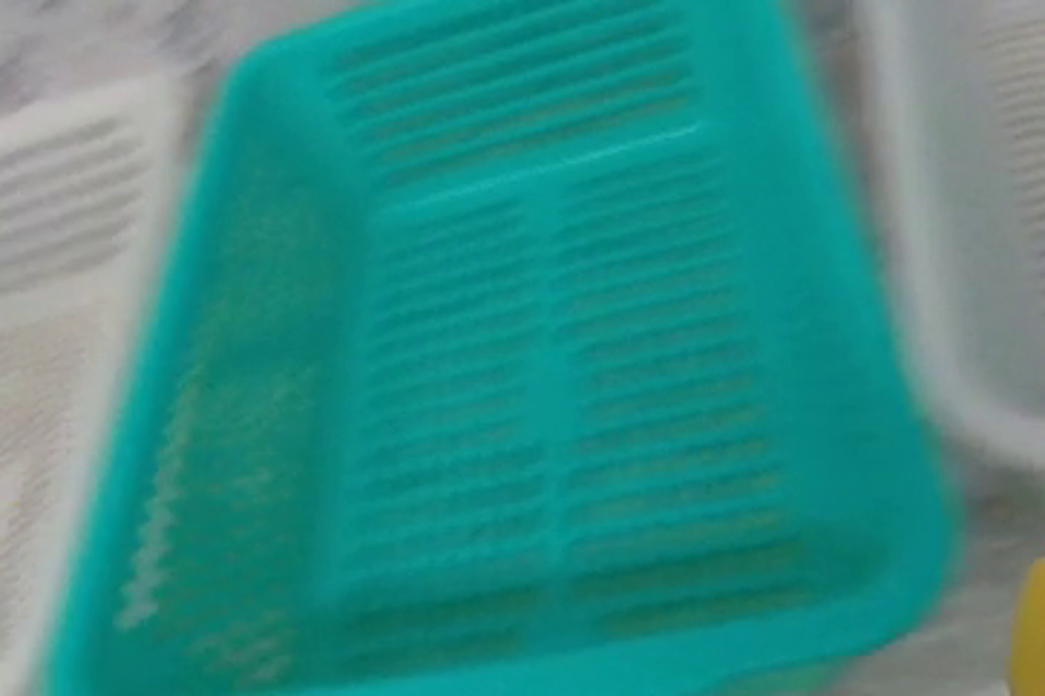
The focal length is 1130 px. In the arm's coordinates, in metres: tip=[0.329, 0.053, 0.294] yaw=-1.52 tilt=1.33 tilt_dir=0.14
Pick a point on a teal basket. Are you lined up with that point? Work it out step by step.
Teal basket: pixel (522, 424)
Going straight down, the gripper lands: below the image
Error right in the image ≈ -0.085 m
Error up in the image ≈ 0.246 m
Image right, in the arm's axes = (cos(yaw), sin(yaw)) = (cos(-1.52), sin(-1.52)) = (0.051, -0.999)
Image up, in the arm's axes = (-sin(yaw), cos(yaw)) = (0.999, 0.051)
Move = error right · image right + error up · image up = -0.085 · (0.051, -0.999) + 0.246 · (0.999, 0.051) = (0.241, 0.097) m
New position = tip + move = (0.329, 0.053) + (0.241, 0.097) = (0.570, 0.150) m
Length of the move = √(0.241² + 0.097²) = 0.260 m
Lined up (within 0.02 m)? 0.260 ≥ 0.02, so no
